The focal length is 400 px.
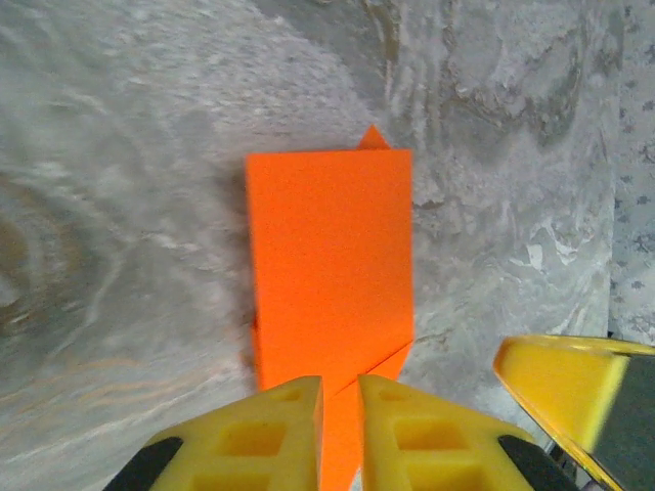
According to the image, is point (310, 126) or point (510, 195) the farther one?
point (510, 195)

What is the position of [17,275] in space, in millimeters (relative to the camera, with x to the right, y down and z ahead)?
(-76, 7, 96)

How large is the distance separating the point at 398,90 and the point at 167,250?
126mm

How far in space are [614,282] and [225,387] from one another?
602 millimetres

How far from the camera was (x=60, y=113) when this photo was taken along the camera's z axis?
0.099m

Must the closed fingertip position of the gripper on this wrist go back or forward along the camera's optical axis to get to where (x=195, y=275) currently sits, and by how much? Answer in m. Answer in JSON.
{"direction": "forward", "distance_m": 0.035}

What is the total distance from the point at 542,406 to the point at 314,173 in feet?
0.390

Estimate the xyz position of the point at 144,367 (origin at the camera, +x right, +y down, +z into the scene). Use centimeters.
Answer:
(-5.6, 3.6, 12.0)

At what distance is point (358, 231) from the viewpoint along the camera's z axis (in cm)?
17.0

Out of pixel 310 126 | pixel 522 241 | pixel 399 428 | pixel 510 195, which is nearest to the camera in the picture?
pixel 399 428

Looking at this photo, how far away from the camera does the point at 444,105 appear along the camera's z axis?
0.210 metres

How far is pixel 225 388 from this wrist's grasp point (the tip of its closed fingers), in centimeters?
6.2

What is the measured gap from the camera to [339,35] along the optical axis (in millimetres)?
157

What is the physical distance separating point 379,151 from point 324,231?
45 millimetres

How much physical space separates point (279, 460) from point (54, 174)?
0.089m

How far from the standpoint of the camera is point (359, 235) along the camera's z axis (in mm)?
171

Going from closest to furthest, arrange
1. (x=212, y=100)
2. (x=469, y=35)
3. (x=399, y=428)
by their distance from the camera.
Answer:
(x=399, y=428) < (x=212, y=100) < (x=469, y=35)

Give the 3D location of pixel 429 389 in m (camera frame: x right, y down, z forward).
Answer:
(0.055, 0.082, 0.229)

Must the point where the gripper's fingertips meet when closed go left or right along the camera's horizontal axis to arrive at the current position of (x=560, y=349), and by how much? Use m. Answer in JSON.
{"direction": "right", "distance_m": 0.083}

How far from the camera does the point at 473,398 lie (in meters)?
0.270

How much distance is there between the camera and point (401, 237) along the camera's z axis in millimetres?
193

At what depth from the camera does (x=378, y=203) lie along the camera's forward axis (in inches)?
6.96

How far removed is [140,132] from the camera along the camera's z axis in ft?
0.368

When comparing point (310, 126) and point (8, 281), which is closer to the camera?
point (8, 281)

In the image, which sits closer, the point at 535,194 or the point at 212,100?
the point at 212,100

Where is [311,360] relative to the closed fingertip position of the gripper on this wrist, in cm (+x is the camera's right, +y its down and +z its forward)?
(-1.0, 1.0, 6.6)

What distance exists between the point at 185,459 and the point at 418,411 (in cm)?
3.9
